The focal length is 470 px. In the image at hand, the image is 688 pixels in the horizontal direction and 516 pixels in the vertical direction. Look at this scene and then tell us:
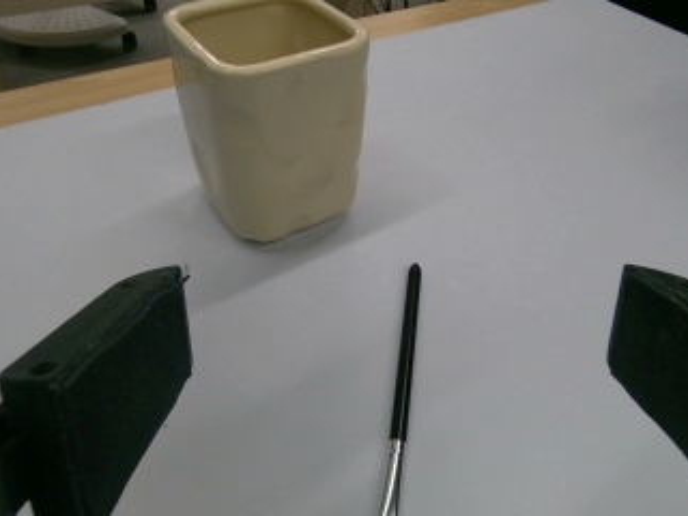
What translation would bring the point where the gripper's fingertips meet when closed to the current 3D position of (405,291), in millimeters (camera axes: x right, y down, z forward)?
(22, 11, 142)

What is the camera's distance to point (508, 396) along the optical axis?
0.711 feet

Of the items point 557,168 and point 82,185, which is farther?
point 557,168

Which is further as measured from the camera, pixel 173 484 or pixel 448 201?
pixel 448 201

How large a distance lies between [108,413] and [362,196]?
0.252m

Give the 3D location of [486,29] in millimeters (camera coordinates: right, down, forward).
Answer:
(155, -248, 501)

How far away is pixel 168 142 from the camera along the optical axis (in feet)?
1.101

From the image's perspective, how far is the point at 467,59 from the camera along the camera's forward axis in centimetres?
45.1

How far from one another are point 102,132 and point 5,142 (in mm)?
63

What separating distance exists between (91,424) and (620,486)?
210mm

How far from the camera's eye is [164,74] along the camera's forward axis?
0.437 meters

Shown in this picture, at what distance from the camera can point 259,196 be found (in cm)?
24.0

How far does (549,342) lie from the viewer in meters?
0.238

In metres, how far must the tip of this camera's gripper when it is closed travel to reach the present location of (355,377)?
0.118

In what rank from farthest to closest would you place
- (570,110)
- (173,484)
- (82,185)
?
(570,110)
(82,185)
(173,484)

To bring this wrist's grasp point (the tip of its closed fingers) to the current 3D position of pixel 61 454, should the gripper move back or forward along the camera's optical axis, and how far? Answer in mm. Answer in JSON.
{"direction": "back", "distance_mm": 54}

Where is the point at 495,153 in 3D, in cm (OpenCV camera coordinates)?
(11.4, -7.8, 34.7)

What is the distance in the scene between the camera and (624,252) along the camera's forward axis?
0.930 feet

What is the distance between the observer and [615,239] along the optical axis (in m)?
0.291

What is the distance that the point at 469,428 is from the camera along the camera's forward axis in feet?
0.675

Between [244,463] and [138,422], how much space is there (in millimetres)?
131

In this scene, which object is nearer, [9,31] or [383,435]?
[383,435]

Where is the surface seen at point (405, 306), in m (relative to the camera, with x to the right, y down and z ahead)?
(0.032, 0.025, 0.246)

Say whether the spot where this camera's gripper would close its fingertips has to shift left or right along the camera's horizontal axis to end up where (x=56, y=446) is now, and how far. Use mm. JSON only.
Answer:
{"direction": "left", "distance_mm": 47}

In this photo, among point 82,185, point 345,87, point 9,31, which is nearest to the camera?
point 345,87

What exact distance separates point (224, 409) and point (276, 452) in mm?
31

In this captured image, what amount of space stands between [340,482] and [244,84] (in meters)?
0.168
